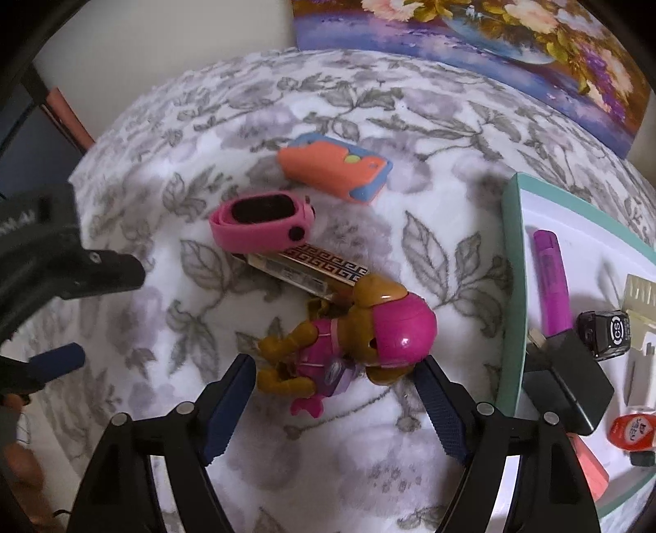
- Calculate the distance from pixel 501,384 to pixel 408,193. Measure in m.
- 0.126 m
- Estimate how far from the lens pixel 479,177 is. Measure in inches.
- 5.8 in
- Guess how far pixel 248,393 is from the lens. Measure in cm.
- 10.0 cm
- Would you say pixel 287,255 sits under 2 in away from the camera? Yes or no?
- no
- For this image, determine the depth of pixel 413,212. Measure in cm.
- 14.5 cm
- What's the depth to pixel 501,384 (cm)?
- 10.1 cm
